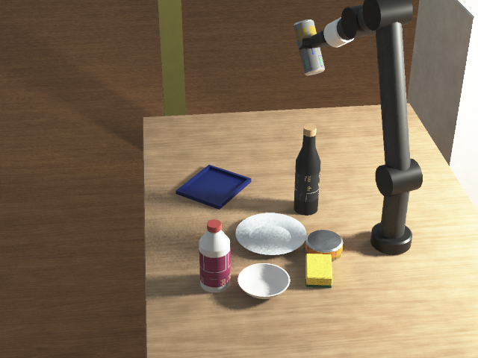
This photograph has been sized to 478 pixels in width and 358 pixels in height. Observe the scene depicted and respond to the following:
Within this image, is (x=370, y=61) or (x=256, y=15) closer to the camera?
(x=370, y=61)

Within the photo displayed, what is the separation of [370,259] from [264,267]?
249mm

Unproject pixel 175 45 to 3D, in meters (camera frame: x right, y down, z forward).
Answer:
(-0.264, -0.555, 3.308)

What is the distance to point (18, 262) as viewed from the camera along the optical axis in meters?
3.02

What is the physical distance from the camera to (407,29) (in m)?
4.98

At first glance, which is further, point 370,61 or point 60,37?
point 60,37

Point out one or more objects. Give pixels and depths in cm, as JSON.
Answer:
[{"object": "plate", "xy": [270, 233], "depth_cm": 189.9}, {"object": "sponge", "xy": [318, 271], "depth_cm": 174.2}]

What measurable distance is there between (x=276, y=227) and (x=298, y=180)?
4.98 inches

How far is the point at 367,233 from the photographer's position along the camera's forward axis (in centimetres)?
190.7

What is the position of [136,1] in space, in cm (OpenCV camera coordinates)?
(-69.4, -119.9, 540.5)

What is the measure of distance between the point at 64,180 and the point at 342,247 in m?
1.96

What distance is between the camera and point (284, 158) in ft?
7.22

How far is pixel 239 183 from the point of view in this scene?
6.855 ft

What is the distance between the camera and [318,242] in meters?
1.82

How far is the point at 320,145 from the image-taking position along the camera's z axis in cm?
226.3

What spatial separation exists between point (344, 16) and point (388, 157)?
345 mm

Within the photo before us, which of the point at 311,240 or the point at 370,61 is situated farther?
the point at 370,61

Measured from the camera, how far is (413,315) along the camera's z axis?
1.66 metres
